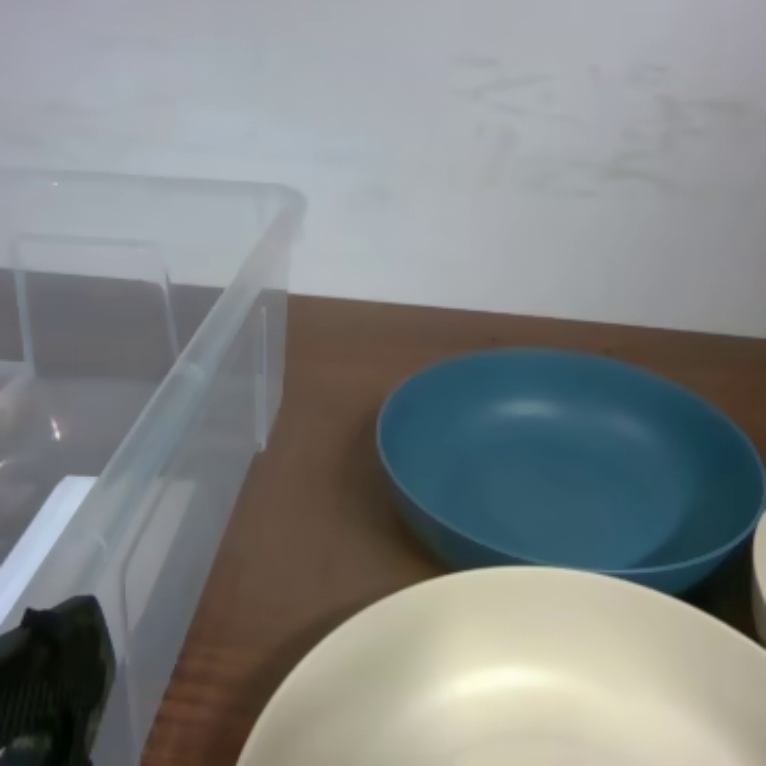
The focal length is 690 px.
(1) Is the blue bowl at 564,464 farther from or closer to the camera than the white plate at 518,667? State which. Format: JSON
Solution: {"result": "farther"}
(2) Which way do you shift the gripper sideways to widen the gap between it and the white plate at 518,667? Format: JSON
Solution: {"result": "left"}
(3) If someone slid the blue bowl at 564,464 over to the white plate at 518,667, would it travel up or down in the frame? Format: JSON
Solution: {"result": "down"}
